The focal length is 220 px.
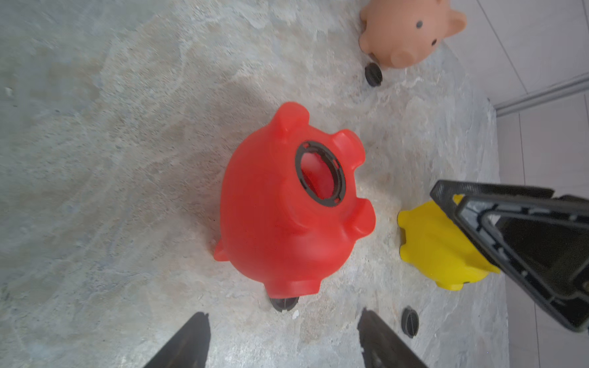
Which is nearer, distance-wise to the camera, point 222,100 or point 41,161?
point 41,161

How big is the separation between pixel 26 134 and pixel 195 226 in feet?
0.368

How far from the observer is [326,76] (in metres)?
0.290

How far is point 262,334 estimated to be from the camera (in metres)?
0.196

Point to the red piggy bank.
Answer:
(280, 217)

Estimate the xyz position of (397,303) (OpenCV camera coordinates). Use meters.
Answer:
(0.145, 0.159, 0.315)

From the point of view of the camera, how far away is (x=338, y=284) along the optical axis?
255 millimetres

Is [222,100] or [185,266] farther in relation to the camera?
[222,100]

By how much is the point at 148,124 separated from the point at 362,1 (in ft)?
1.196

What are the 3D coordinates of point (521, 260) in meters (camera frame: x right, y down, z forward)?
(0.139, 0.044, 0.141)

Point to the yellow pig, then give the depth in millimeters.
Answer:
(436,252), 294 millimeters

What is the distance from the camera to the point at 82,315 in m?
0.132

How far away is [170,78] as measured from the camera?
0.593 ft

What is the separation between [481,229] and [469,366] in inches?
17.48

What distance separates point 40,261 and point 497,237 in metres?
0.281

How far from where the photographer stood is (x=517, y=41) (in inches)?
21.89

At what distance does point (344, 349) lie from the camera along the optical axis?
248 millimetres

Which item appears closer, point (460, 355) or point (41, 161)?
point (41, 161)

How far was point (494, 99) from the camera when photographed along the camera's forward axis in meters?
0.718
